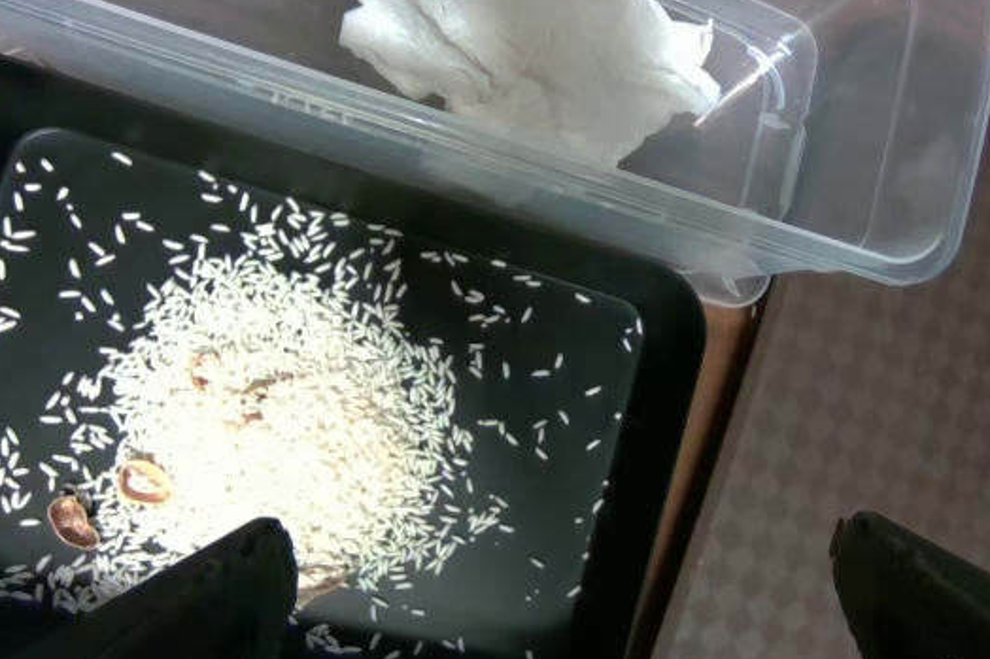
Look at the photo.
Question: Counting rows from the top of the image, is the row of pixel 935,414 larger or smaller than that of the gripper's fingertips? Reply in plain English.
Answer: The row number is smaller for pixel 935,414.

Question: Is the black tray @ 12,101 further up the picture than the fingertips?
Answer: Yes.

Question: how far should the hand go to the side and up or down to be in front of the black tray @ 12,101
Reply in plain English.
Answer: Shift it 18.4 centimeters left and 5.2 centimeters up.

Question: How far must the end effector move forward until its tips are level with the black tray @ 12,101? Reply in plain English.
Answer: About 14.6 centimeters.

